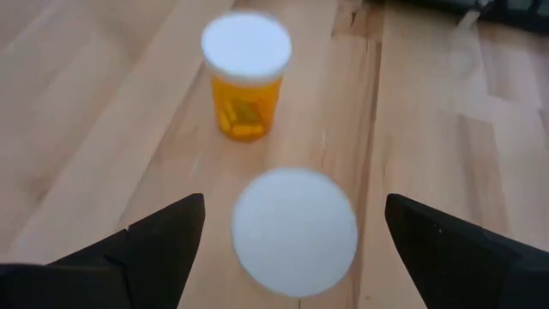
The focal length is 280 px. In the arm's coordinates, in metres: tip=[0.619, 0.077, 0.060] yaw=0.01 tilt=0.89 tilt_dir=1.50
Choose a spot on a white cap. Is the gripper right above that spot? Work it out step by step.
White cap: pixel (294, 231)
Where the gripper would land: (298, 203)
Gap right in the picture ≈ -0.003 m
Gap up in the picture ≈ -0.013 m
Picture right, in the arm's axes = (cos(yaw), sin(yaw)) = (cos(0.01), sin(0.01)) = (1.000, 0.010)
Picture up, in the arm's axes = (-sin(yaw), cos(yaw)) = (-0.010, 1.000)
Move = gap right * picture right + gap up * picture up = -0.003 * (1.000, 0.010) + (-0.013) * (-0.010, 1.000) = (-0.003, -0.013) m
New position = tip + move = (0.619, 0.077) + (-0.003, -0.013) = (0.616, 0.064) m
Distance to move = sqrt((-0.003)^2 + (-0.013)^2) = 0.013 m
Lined up (within 0.02 m)? 0.013 < 0.02, so yes
